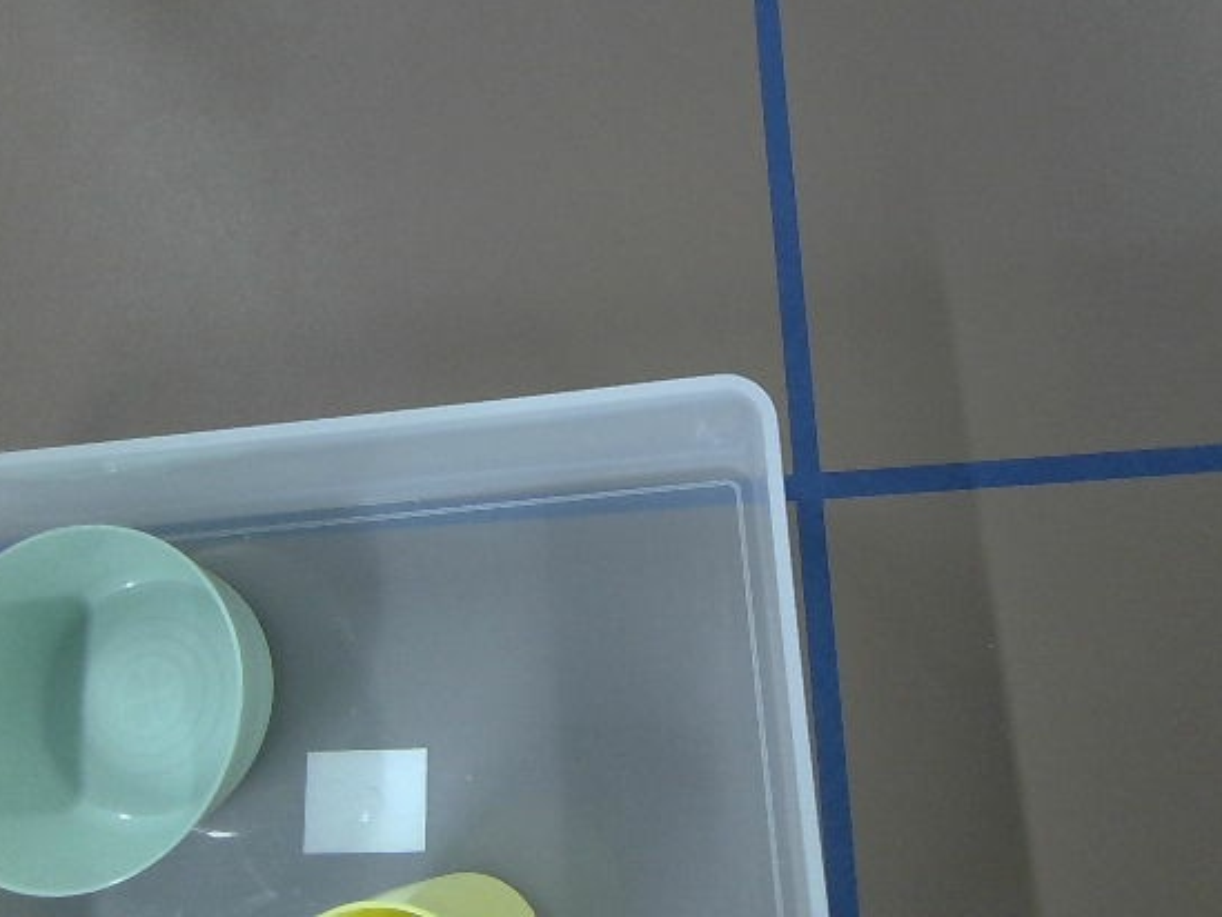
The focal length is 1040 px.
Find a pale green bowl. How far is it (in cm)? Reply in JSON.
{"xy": [125, 659], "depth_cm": 39.7}
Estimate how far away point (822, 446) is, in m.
0.391
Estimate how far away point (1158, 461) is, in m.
0.377
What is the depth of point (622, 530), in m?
0.390
